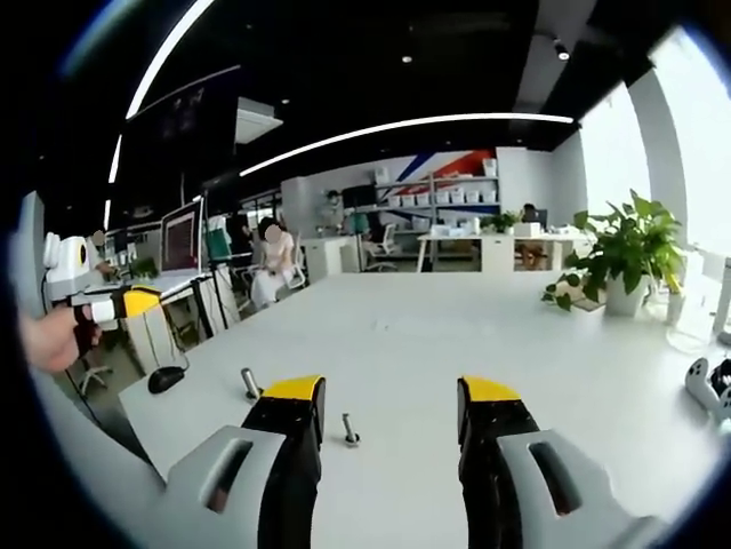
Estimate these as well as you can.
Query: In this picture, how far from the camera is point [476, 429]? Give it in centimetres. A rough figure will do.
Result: 6cm or so.
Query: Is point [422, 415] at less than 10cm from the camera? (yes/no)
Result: No
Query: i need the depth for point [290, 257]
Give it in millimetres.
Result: That's 2416mm.
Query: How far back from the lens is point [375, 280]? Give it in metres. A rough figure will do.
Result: 1.09m.
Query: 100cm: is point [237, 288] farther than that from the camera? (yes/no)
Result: Yes
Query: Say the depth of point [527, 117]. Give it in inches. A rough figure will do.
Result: Maybe 111in.
